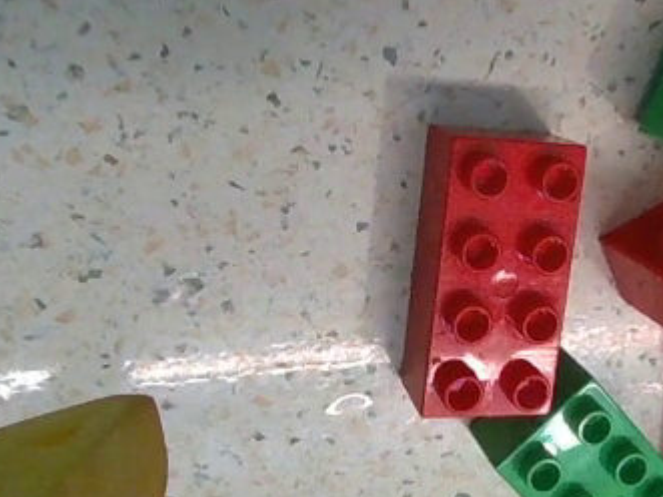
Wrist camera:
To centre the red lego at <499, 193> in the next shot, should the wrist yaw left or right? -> right
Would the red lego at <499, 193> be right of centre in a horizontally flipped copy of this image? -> no
